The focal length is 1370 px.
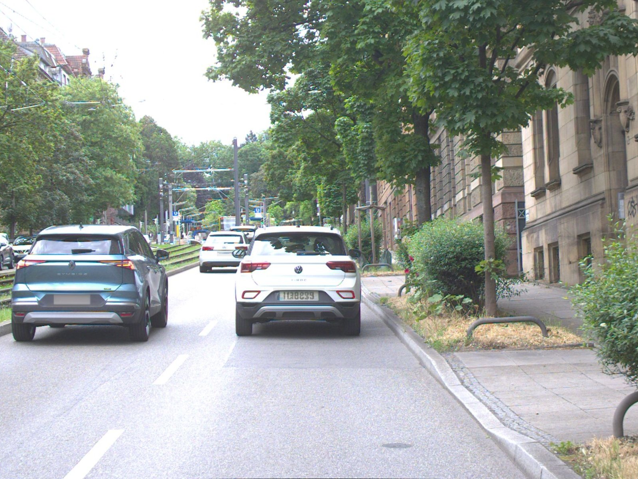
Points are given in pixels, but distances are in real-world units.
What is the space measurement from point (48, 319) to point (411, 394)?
5.85m

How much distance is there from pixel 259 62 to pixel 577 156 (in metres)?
6.57

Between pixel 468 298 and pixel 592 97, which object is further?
pixel 592 97

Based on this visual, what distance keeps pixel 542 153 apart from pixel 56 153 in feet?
168

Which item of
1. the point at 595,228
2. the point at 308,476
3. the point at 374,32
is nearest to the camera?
the point at 308,476

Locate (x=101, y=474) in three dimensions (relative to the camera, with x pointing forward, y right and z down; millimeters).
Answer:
(8581, -1363, 1464)

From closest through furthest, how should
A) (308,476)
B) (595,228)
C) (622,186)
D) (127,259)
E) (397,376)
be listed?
1. (308,476)
2. (397,376)
3. (127,259)
4. (622,186)
5. (595,228)

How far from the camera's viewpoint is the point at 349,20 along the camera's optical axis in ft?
74.6

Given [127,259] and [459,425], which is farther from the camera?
[127,259]

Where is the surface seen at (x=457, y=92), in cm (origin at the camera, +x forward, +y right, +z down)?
(1575, 159, -168)

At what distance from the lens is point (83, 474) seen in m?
8.67

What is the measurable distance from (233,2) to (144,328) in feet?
28.0

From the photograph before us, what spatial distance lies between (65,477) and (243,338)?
10923 mm

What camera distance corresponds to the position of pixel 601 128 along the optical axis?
81.9 feet

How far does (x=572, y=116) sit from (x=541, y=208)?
4.35m

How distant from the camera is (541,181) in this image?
30.4 m

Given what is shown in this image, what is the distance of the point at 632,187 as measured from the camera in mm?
22580

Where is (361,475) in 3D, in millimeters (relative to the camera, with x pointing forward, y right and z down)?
(8570, 264, 1468)

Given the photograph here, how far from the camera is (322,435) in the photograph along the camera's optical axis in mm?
10178

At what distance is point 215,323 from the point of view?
22.3 meters

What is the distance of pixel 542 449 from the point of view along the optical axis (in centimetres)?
883

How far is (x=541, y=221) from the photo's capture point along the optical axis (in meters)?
30.4

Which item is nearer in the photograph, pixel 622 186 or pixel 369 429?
pixel 369 429
